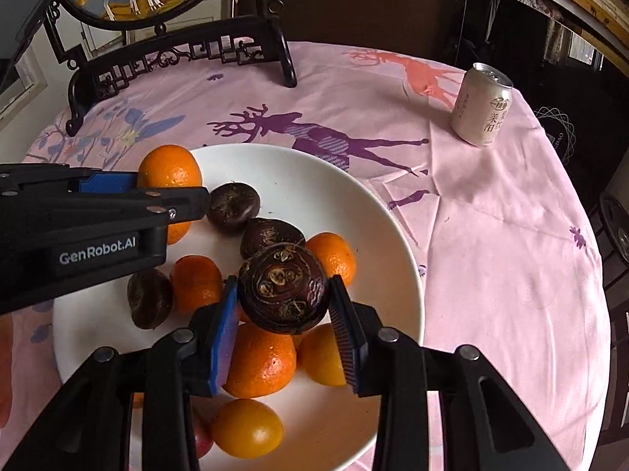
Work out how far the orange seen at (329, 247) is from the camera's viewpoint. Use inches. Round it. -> Approximately 6 in
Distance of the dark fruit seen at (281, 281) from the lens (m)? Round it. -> Approximately 0.11 m
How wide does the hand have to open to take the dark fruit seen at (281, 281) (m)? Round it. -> Approximately 0.04 m
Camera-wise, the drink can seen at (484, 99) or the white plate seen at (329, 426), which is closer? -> The white plate
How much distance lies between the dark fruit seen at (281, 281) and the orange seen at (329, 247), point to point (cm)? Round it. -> Approximately 6 cm
